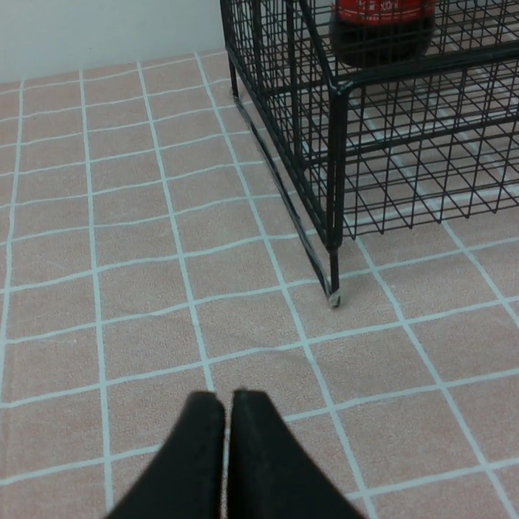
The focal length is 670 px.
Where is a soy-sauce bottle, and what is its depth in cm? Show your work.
Position in the image: (382, 28)
Endpoints: (329, 34), (432, 34)
Apparent size = 432 - 329 = 103 px
Actual size ≈ 6.5 cm
Distance = focal length × actual size / apparent size = 670 × 6.5 / 103 = 42.3 cm
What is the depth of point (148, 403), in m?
0.298
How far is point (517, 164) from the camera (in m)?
0.398
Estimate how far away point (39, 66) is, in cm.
58.7
